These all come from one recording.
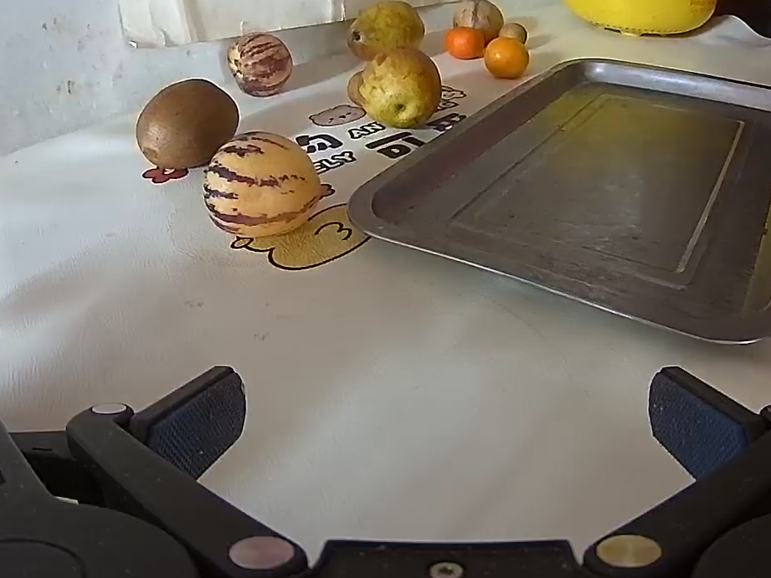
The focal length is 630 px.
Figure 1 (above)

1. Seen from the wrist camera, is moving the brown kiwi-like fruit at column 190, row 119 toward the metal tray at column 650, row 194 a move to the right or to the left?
right
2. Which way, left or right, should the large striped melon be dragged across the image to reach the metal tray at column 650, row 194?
right
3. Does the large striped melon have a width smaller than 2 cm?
no
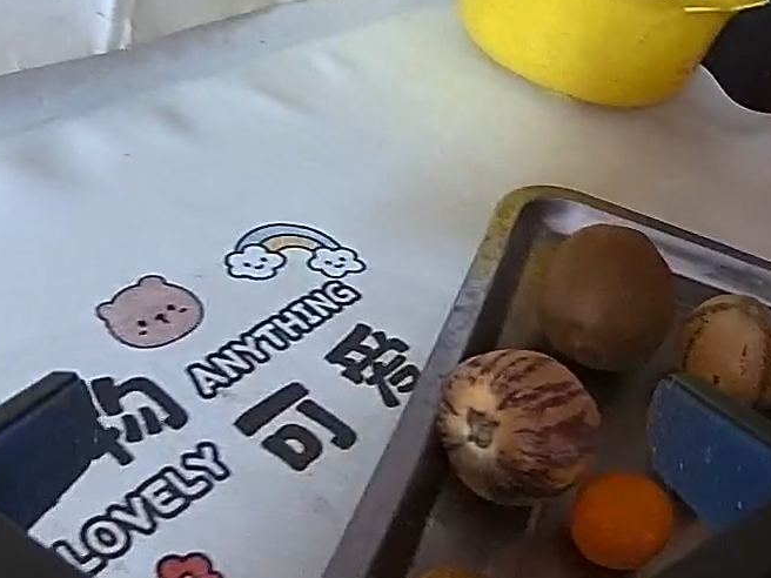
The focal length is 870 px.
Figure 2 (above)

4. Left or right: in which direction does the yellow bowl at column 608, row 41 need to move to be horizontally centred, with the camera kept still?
left
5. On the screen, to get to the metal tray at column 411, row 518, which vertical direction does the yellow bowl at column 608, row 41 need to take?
down
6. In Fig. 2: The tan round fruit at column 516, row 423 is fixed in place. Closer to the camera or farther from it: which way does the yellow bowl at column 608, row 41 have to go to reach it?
closer
